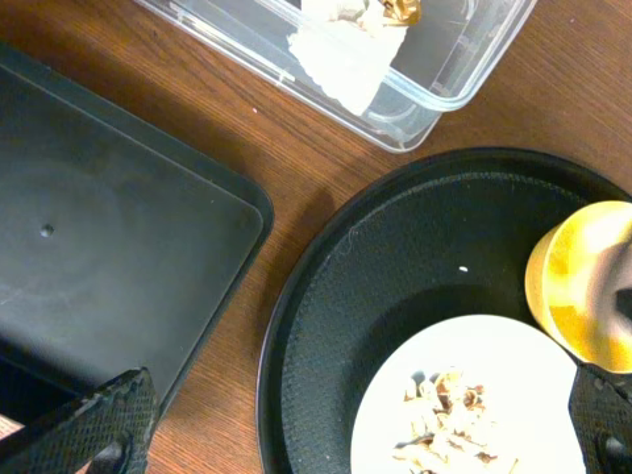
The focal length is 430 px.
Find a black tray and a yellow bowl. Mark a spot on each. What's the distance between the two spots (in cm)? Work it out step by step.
Black tray: pixel (414, 261), depth ≈ 32.5 cm
Yellow bowl: pixel (595, 229), depth ≈ 30.9 cm
Gap across the image ≈ 13.2 cm
Depth gap = 32.5 - 30.9 = 1.6 cm
Total distance = √(gap across the image² + depth gap²) = √(13.2² + 1.6²) = 13.3 cm
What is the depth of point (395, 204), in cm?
32.6
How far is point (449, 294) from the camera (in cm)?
32.8
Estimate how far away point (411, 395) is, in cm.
30.7
